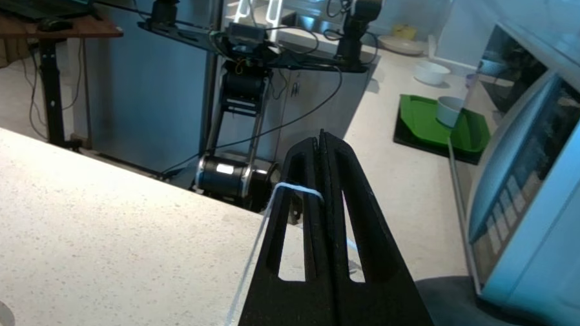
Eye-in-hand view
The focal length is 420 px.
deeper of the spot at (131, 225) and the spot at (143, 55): The spot at (143, 55).
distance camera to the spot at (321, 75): 155 cm.
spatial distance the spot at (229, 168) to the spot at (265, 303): 127 cm.
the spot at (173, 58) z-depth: 169 cm.
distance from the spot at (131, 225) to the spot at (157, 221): 3 cm.
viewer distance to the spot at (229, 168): 133 cm.
